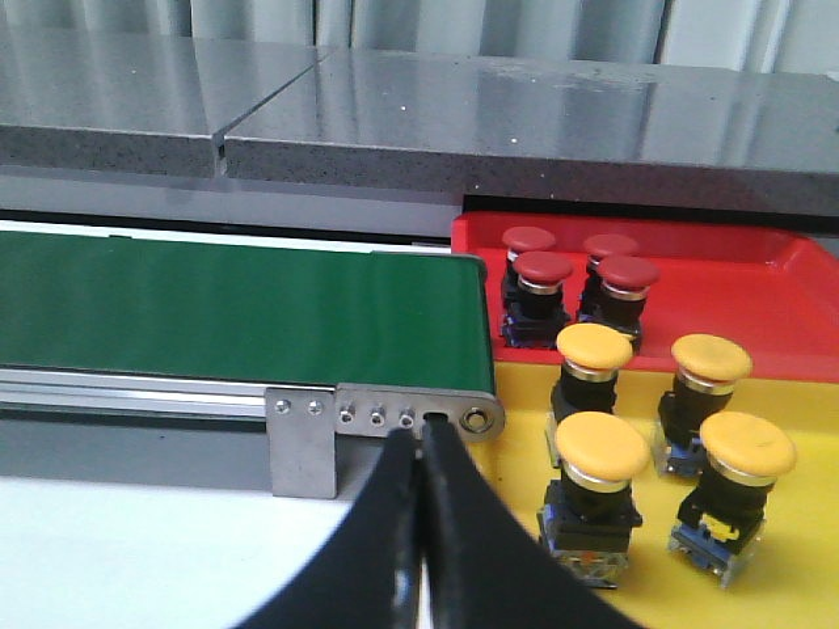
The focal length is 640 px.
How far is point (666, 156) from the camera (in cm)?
57.9
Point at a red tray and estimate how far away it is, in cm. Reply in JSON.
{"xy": [758, 287], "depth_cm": 56.4}
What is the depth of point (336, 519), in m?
0.33
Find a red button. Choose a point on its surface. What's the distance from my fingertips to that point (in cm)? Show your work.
Where the fingertips would meet: at (431, 476), depth: about 11.7 cm
Red button: at (540, 267), depth: about 40.9 cm
Ahead = object depth - fingertip depth = 40.9 - 11.7 = 29.2 cm
Right of the fingertips: about 7.6 cm
Down from the fingertips: about -5.2 cm
Distance = sqrt(ahead^2 + right^2 + down^2) = sqrt(29.2^2 + 7.6^2 + (-5.2)^2) = 30.6 cm
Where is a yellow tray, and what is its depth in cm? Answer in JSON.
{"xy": [788, 589], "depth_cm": 29.8}
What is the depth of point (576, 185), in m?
0.57
